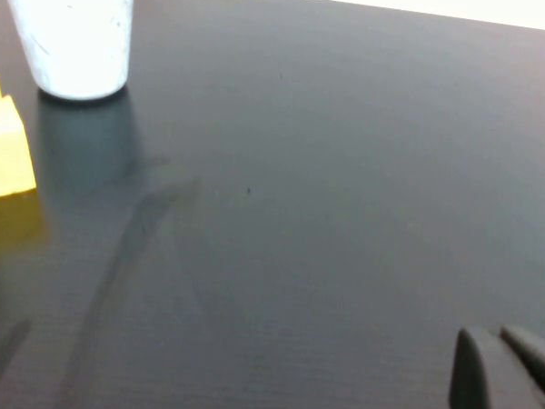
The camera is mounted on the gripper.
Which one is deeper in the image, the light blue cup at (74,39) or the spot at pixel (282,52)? The spot at pixel (282,52)
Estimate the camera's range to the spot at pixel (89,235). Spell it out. Ten inches
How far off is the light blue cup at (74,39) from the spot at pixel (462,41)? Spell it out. Fourteen inches
